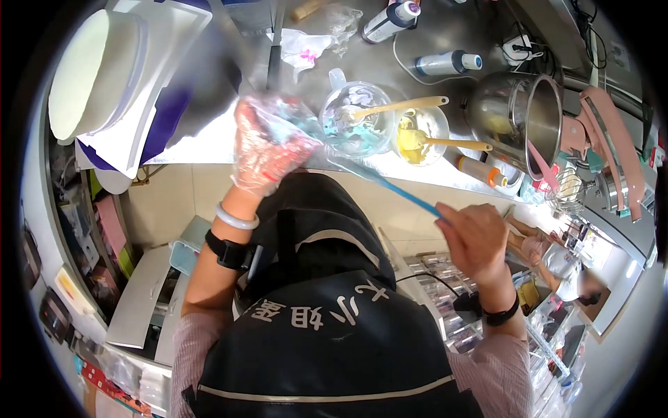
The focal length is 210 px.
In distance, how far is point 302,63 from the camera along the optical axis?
284 millimetres

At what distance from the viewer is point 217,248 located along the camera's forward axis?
0.244m

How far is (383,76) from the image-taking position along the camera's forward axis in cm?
35.1

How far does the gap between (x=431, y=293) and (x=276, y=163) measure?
1.500 metres

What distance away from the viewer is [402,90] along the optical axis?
0.371 metres

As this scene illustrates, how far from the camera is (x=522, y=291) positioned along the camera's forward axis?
1.627 meters

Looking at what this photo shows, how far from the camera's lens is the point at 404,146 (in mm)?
401

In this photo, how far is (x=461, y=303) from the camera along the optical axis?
0.940ft

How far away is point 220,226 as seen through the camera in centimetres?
24.9

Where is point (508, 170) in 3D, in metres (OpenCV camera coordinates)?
(0.510, -0.139, 0.522)

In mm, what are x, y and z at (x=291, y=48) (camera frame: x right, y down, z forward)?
(-86, -261, 253)

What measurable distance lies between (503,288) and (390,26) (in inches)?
15.96

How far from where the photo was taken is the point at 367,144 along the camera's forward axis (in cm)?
36.6

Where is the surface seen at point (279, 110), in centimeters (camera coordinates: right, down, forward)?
(-7.4, -11.5, 21.0)
